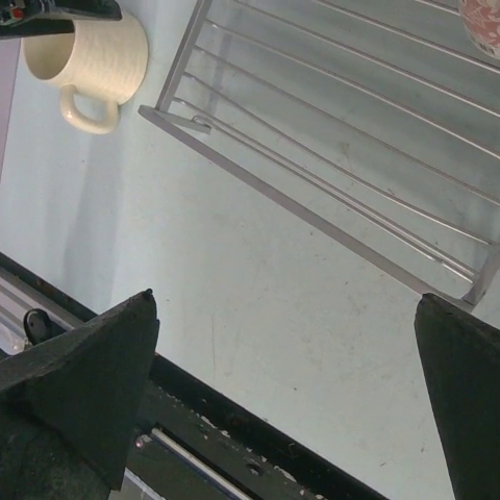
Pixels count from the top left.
[request] If the gripper sweeps from the far right of the camera view to the far left, does it pass the cream mug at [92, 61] before or after passing its current position?
[reply] After.
[request] Splitting the photo down the middle, which half would be safe to throw away if the cream mug is needed, left or right?
[reply] Right.
